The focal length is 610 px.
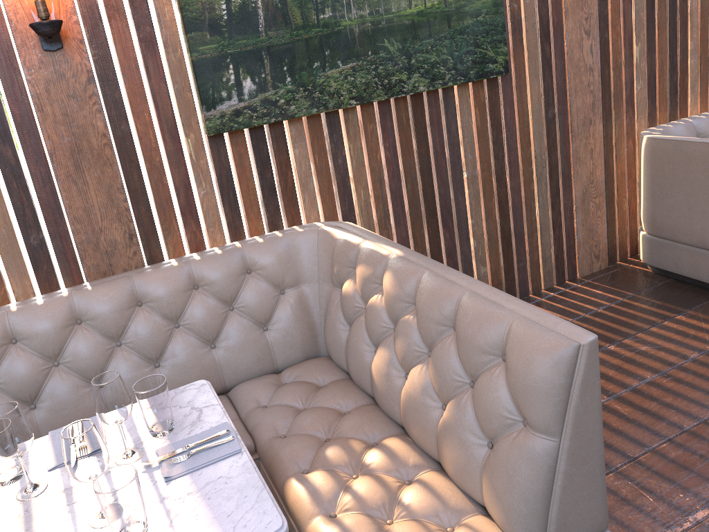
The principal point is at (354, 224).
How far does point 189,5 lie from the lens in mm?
2540

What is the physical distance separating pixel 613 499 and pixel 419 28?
2188 mm

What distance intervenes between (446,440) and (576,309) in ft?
6.22

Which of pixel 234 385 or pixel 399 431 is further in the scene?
pixel 234 385

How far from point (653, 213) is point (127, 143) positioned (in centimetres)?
295

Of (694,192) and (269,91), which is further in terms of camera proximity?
(694,192)

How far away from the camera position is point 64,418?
2.39 meters

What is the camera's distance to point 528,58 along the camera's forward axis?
134 inches

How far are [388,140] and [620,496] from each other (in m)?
1.86

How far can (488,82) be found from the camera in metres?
3.32

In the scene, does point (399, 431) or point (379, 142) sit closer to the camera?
point (399, 431)

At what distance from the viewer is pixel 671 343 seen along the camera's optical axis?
300 centimetres

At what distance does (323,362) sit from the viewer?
2725mm

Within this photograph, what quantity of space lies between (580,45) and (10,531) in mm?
3451

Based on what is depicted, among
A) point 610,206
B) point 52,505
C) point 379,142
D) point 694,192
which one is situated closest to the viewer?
point 52,505

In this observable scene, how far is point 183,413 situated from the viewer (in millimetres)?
1825

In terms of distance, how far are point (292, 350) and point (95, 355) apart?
82cm

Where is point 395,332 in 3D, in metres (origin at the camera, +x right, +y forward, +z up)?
(0.15, 2.20, -0.39)

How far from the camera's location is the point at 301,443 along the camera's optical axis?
7.15 feet

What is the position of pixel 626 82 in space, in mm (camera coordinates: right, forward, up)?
(1668, 3750, 868)

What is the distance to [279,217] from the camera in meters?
2.96

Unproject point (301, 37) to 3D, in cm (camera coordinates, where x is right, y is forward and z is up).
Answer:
(-24, 277, 85)

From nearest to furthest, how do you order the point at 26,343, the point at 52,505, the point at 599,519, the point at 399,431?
the point at 52,505, the point at 599,519, the point at 399,431, the point at 26,343
